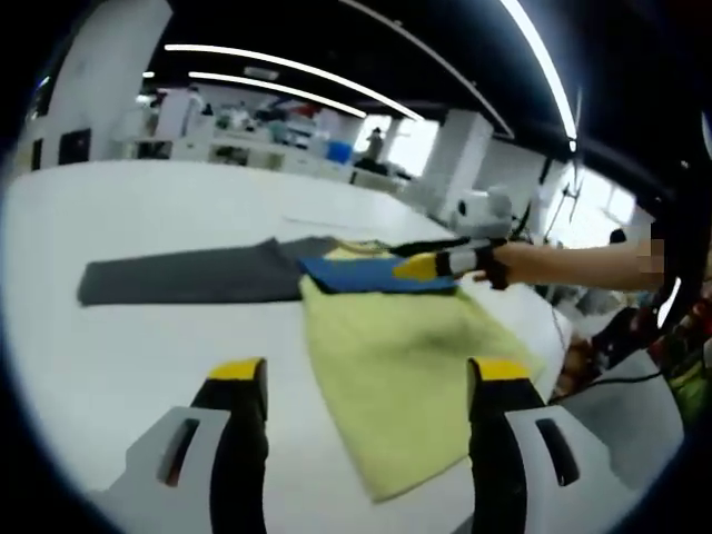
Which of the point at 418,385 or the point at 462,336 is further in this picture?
the point at 462,336

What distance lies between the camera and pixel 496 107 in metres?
3.08

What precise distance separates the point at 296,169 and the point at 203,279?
224.7cm

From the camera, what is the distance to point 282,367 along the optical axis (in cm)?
18.9

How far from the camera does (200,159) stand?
1.61 meters

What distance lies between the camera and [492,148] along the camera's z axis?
13.799 ft

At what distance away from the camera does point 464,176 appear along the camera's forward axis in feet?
13.29

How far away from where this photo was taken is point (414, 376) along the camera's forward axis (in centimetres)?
22.7

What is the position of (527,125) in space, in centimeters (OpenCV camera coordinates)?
(300.5, -251.4, 304.7)

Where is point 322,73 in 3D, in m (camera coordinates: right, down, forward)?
(-0.942, -4.062, 3.879)

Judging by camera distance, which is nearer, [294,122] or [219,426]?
[219,426]

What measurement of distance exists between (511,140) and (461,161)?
5.051 feet

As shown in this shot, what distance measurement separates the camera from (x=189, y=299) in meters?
0.20

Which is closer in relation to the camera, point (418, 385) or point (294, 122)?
point (418, 385)

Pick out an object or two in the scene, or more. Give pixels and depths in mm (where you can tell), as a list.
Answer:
- white table (122,367)
- dark grey flat sheet (183,278): 226 mm
- yellow garment (406,378): 222 mm

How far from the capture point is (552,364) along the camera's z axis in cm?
31.0

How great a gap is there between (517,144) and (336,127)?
4.67 meters

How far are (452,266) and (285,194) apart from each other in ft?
1.97
